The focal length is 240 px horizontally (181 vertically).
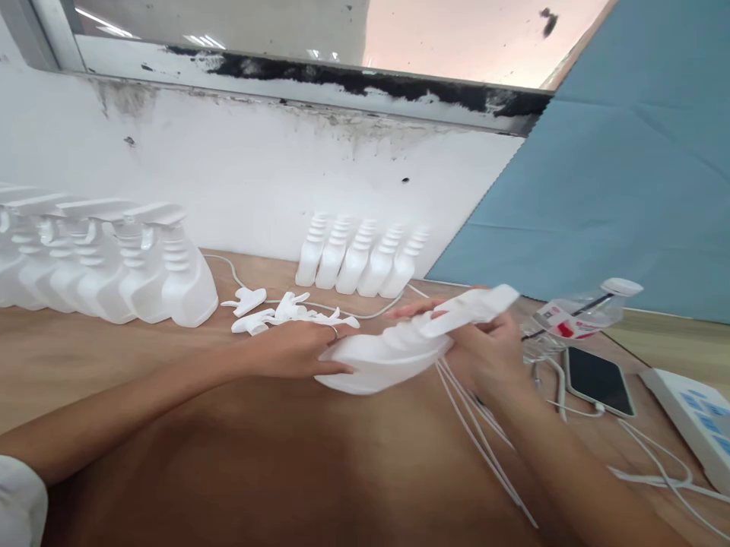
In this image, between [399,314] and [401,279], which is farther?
[401,279]

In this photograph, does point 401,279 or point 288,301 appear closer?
point 288,301

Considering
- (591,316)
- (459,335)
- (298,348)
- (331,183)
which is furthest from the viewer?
(331,183)

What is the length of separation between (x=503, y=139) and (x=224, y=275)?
63.2 cm

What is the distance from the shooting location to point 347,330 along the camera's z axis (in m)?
0.28

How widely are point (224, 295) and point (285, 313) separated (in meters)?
0.14

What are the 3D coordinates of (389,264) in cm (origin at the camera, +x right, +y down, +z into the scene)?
(4.8, -2.4, 53.1)

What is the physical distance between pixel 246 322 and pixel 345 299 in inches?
8.82

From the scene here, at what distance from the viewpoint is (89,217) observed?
0.21 meters

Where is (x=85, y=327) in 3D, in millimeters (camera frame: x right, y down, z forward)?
(-463, 121, 311)

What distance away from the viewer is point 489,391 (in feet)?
0.75

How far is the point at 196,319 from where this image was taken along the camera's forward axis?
13.93 inches

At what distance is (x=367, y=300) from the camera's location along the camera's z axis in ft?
1.80

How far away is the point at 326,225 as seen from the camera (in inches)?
18.48

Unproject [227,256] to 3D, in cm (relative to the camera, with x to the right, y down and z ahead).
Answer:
(-36.5, -6.1, 58.5)

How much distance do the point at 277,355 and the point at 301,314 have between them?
0.17 meters

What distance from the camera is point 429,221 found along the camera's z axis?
59.2cm

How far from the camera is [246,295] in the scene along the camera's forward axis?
1.398 ft

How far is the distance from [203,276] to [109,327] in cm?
19.9

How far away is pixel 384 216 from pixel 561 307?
36.9cm

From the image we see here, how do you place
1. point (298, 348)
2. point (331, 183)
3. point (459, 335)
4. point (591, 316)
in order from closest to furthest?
point (459, 335)
point (298, 348)
point (591, 316)
point (331, 183)

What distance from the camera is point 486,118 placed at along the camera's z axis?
492 millimetres

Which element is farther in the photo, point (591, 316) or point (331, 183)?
point (331, 183)
